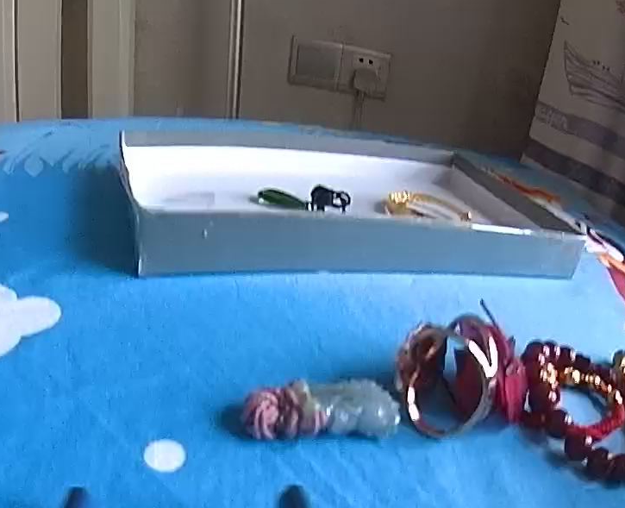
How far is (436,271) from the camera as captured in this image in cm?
30.2

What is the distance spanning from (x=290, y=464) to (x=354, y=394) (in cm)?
3.3

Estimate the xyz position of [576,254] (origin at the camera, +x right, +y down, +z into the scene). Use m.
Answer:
(0.185, -0.009, 0.340)

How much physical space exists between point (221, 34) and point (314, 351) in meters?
0.797

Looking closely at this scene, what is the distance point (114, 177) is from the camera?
1.218ft

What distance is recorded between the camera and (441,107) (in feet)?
3.182

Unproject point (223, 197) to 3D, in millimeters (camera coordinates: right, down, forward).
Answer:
(-57, -38, 344)

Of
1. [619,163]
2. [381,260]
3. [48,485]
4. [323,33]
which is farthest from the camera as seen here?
[323,33]

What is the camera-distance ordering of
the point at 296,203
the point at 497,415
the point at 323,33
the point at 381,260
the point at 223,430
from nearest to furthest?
the point at 223,430, the point at 497,415, the point at 381,260, the point at 296,203, the point at 323,33

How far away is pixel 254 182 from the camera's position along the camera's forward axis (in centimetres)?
37.7

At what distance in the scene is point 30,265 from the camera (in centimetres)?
23.7

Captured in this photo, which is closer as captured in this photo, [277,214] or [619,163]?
[277,214]

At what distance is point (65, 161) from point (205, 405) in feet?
0.991

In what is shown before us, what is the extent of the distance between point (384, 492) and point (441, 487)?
0.070ft

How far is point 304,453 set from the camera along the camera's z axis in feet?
0.525

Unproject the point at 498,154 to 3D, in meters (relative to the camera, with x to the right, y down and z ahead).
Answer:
(0.378, -0.210, 1.016)

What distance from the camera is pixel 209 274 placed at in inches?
9.97

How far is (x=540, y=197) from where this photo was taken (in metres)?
0.567

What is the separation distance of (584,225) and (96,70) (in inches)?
29.10

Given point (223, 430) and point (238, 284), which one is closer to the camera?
point (223, 430)

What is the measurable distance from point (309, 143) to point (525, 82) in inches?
28.98

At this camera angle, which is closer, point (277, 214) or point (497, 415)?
point (497, 415)

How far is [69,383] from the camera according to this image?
6.57 inches
